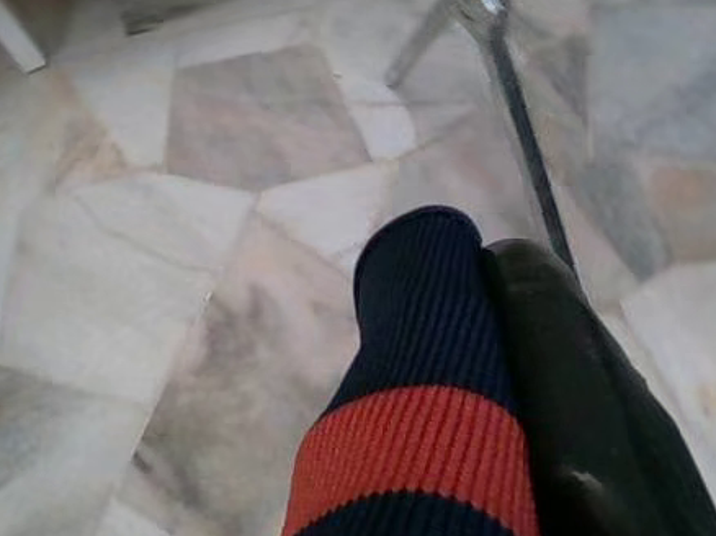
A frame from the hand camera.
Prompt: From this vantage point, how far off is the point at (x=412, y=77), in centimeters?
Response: about 93.4 centimeters

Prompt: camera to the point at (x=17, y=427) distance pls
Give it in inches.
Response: about 30.8 inches

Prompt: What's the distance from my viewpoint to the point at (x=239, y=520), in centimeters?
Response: about 69.9 centimeters

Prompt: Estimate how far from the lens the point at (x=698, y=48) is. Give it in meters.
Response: about 0.889 meters

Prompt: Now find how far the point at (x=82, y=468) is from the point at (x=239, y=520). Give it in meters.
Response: about 0.193 meters

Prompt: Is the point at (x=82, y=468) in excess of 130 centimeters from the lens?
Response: no

